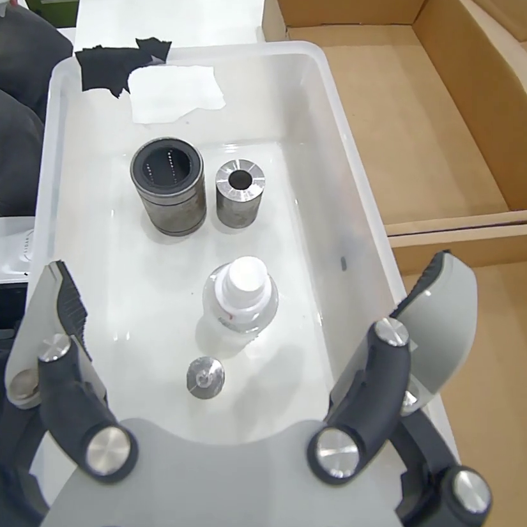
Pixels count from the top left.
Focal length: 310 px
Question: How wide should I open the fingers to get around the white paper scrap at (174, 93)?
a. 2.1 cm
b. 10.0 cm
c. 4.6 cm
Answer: c.

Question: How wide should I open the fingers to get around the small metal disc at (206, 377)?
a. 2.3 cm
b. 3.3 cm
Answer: a.

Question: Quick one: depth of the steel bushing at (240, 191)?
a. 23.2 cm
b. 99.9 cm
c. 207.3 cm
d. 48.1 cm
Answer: a.

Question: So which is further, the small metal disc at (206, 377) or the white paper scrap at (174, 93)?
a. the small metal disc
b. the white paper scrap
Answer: b.

